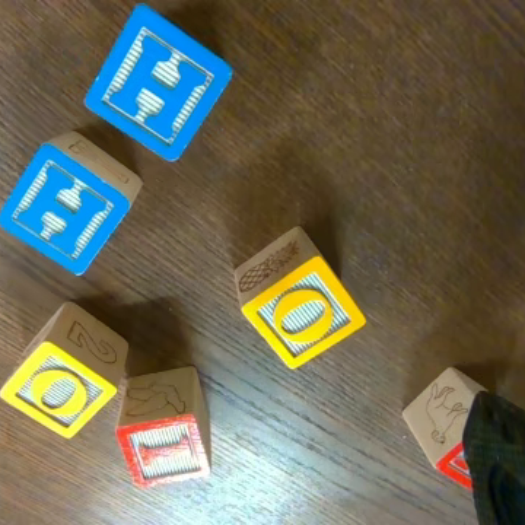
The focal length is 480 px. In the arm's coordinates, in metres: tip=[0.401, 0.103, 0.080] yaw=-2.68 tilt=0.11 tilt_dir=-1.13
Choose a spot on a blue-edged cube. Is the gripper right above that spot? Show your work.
Blue-edged cube: at (75, 194)
Going straight down, the gripper lands at: (201, 272)
Offset right in the picture ≈ -0.037 m
Offset up in the picture ≈ 0.036 m
Picture right, in the arm's axes = (cos(yaw), sin(yaw)) = (cos(-2.68), sin(-2.68)) = (-0.895, -0.445)
Picture up, in the arm's axes = (-sin(yaw), cos(yaw)) = (0.445, -0.895)
Move = offset right * picture right + offset up * picture up = -0.037 * (-0.895, -0.445) + 0.036 * (0.445, -0.895) = (0.049, -0.016) m
Target = tip + move = (0.401, 0.103) + (0.049, -0.016) = (0.450, 0.087) m
Length of the move = sqrt(0.049^2 + (-0.016)^2) = 0.052 m
Lined up (within 0.02 m)? 0.052 >= 0.02, so no
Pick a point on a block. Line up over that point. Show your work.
Block: at (162, 80)
Going straight down, the gripper lands at: (201, 272)
Offset right in the picture ≈ -0.010 m
Offset up in the picture ≈ 0.067 m
Picture right, in the arm's axes = (cos(yaw), sin(yaw)) = (cos(-2.68), sin(-2.68)) = (-0.895, -0.445)
Picture up, in the arm's axes = (-sin(yaw), cos(yaw)) = (0.445, -0.895)
Move = offset right * picture right + offset up * picture up = -0.010 * (-0.895, -0.445) + 0.067 * (0.445, -0.895) = (0.039, -0.056) m
Target = tip + move = (0.401, 0.103) + (0.039, -0.056) = (0.440, 0.047) m
Length of the move = sqrt(0.039^2 + (-0.056)^2) = 0.068 m
Already lined up (within 0.02 m)? 0.068 >= 0.02, so no
